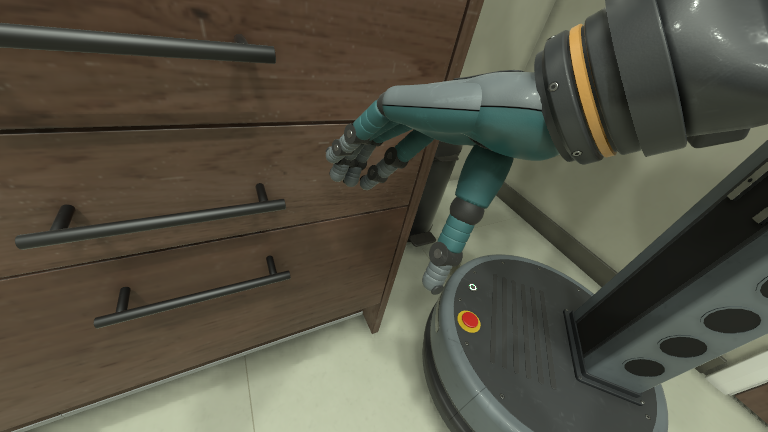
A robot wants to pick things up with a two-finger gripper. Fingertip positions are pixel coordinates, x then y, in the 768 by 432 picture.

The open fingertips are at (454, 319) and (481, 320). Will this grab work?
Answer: Yes

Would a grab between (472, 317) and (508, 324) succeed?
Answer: No

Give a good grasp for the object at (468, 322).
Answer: [[457, 312], [481, 331]]

